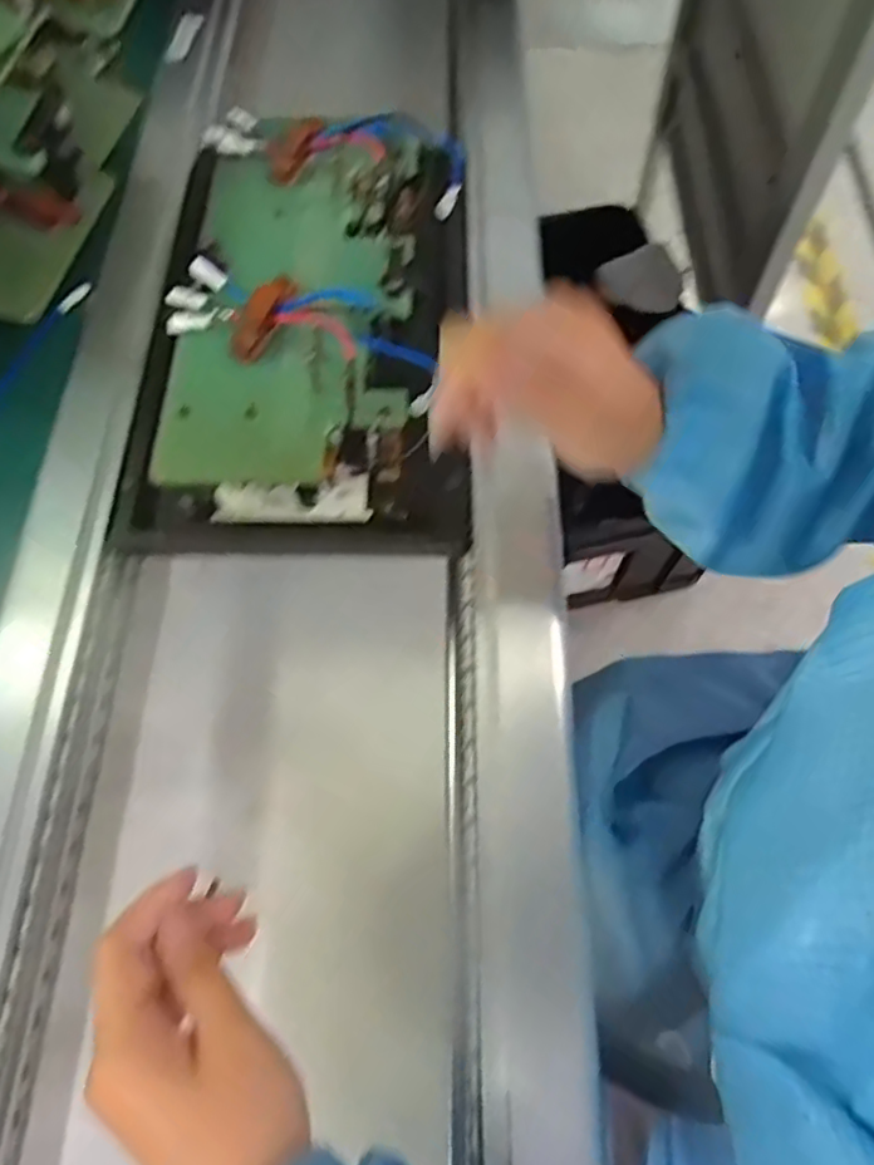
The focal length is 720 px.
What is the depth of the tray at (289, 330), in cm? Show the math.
Endpoints: (289, 119), (289, 552)
Actual span ≈ 26.3 cm
Span in pixels = 552 - 119 = 433 px
Distance = focal length * actual span / span in pixels = 720 * 26.3 / 433 = 43.7 cm
